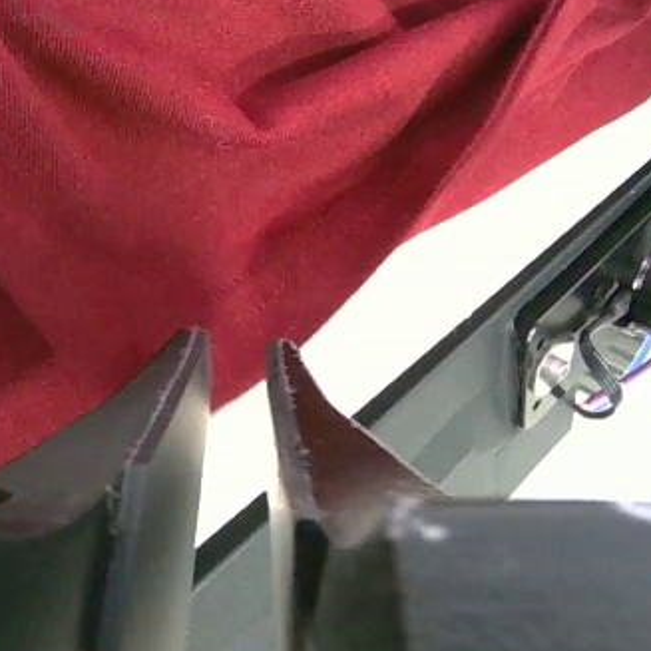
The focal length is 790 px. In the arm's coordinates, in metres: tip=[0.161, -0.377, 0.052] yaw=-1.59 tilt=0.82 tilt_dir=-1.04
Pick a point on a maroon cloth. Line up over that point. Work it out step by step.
Maroon cloth: at (28, 76)
Where the gripper would land: (164, 307)
Gap right in the image ≈ -0.024 m
Gap up in the image ≈ 0.054 m
Image right, in the arm's axes = (cos(yaw), sin(yaw)) = (cos(-1.59), sin(-1.59)) = (-0.019, -1.000)
Image up, in the arm's axes = (-sin(yaw), cos(yaw)) = (1.000, -0.019)
Move = gap right × image right + gap up × image up = -0.024 × (-0.019, -1.000) + 0.054 × (1.000, -0.019) = (0.054, 0.023) m
Target = tip + move = (0.161, -0.377) + (0.054, 0.023) = (0.215, -0.354) m
Length of the move = √(0.054² + 0.023²) = 0.059 m
Lined up already (within 0.02 m)? 0.059 ≥ 0.02, so no
